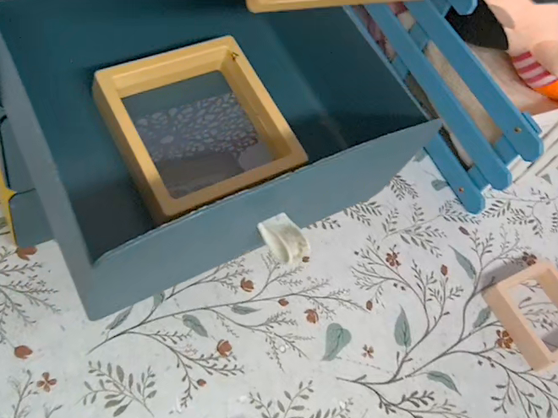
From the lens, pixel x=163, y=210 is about 11 in away.
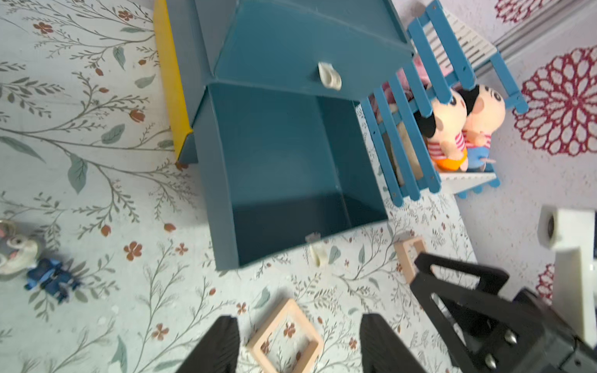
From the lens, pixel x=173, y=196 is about 12 in away.
